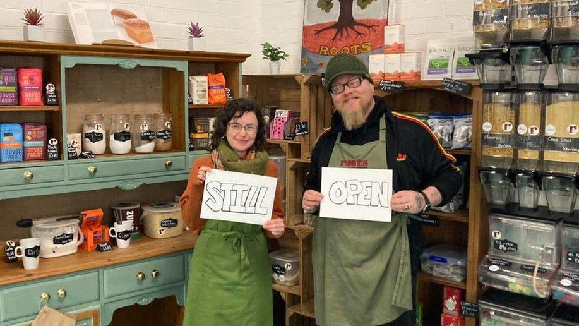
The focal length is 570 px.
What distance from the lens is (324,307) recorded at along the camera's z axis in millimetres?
2503

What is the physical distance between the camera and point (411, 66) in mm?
2998

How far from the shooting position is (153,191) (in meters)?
3.59

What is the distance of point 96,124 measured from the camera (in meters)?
3.11

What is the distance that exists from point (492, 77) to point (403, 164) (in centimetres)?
54

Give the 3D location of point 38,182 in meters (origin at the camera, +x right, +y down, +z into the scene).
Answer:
(-1.24, 0.10, 2.80)

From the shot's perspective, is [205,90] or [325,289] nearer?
[325,289]

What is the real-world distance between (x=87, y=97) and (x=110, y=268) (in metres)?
0.99

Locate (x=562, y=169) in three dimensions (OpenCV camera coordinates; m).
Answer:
(1.08, 0.03, 2.27)

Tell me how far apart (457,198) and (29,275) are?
2.09 metres

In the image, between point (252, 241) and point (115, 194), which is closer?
point (252, 241)

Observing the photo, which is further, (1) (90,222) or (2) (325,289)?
(1) (90,222)

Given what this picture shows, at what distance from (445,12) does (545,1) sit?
98 centimetres

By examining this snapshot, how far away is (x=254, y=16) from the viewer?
13.5 feet

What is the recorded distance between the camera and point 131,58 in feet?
10.1

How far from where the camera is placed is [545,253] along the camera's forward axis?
8.03ft

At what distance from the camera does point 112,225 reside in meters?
3.30

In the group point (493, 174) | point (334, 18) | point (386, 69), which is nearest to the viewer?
point (493, 174)

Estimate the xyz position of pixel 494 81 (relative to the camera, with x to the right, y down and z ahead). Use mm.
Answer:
(868, -346, 2426)

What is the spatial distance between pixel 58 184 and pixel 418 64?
1.97 metres

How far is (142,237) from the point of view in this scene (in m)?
3.37

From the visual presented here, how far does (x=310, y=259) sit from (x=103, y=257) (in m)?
1.15

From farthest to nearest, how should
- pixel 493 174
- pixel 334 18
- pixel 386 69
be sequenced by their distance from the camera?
1. pixel 334 18
2. pixel 386 69
3. pixel 493 174
